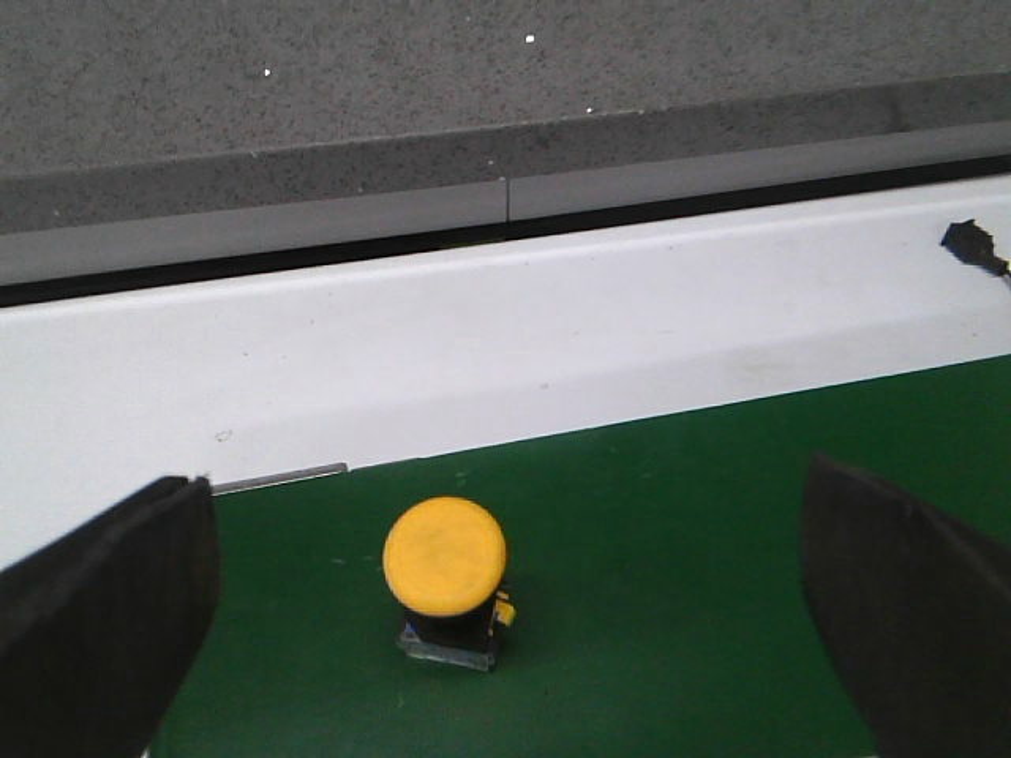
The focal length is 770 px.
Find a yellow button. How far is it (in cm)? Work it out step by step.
Position in the image: (444, 553)
Edge pixels: (384, 556), (506, 556)
Size in the image = 506 - 384 = 122 px
Physical size: about 3.7 cm
Distance from the camera = focal length * physical size / size in the image = 770 * 3.7 / 122 = 23.4 cm
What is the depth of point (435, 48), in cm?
48.1
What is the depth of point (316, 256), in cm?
51.6
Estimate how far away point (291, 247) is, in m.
0.502
